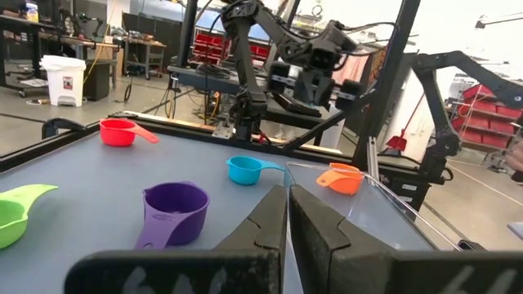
Input: To put a marker next to the handle near <26, 193> on the side nearest the blue cup near <248, 171>, should it go on the left or right of the handle near <26, 193> in the photo?
A. right
B. left
Output: A
Input: If this photo were rotated 360 degrees, which side would the handle near <26, 193> be on, right or left?
A. right
B. left
Output: B
Input: Judging sizes from this photo as if everything were the same distance away, would you underestimate or overestimate the size of the handle near <26, 193> relative to the blue cup near <248, 171>?
A. underestimate
B. overestimate
Output: B
Input: Which direction in the picture, right or left, would the blue cup near <248, 171> travel if it were pushed directly away from the gripper?
A. left
B. right
Output: A
